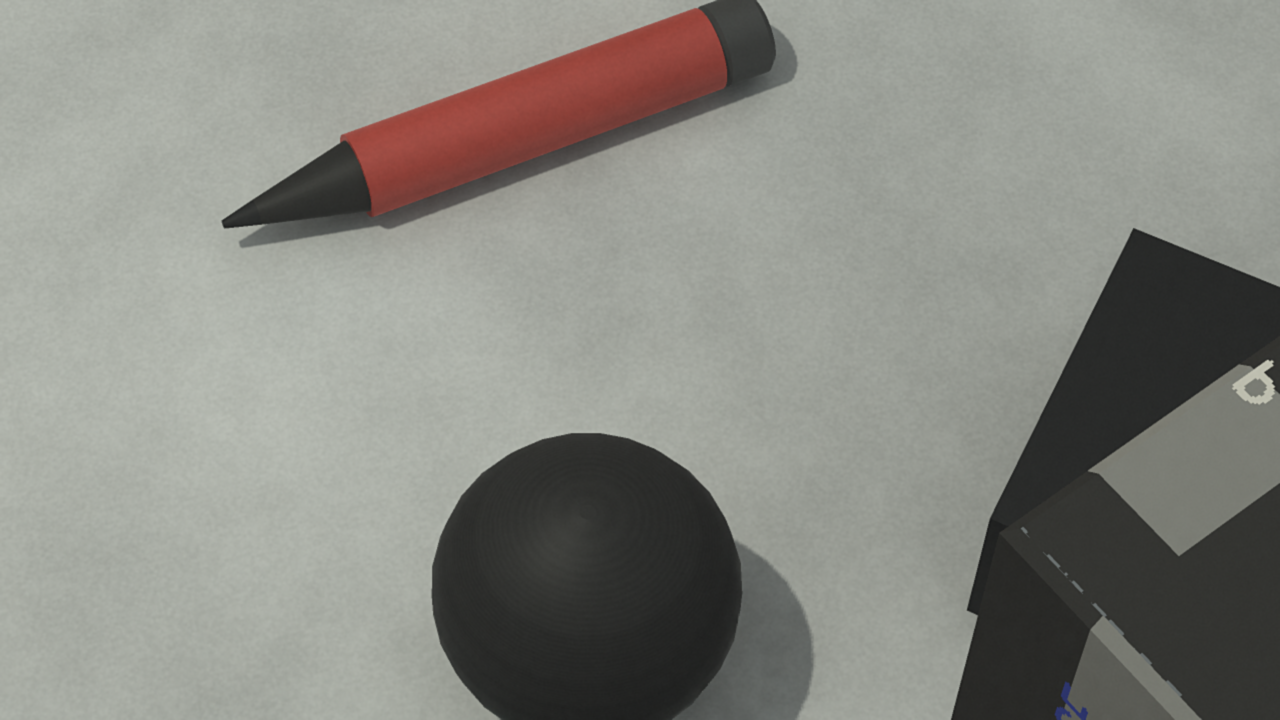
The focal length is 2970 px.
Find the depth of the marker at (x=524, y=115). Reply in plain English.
Measured from the camera, the marker at (x=524, y=115) is 0.431 metres away.

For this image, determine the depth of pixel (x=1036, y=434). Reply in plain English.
From the lens, pixel (x=1036, y=434) is about 0.388 metres away.

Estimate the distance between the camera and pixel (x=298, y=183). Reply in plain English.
The estimated depth of pixel (x=298, y=183) from the camera is 0.426 metres.

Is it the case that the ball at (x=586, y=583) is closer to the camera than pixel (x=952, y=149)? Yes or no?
Yes.

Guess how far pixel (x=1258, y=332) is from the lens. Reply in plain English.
From the viewpoint of this photo, pixel (x=1258, y=332) is 0.397 metres away.

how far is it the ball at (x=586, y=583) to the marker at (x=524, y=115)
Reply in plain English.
The 3D distance between the ball at (x=586, y=583) and the marker at (x=524, y=115) comes to 0.094 metres.

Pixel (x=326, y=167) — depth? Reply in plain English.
Judging by eye, pixel (x=326, y=167) is 0.426 metres from the camera.

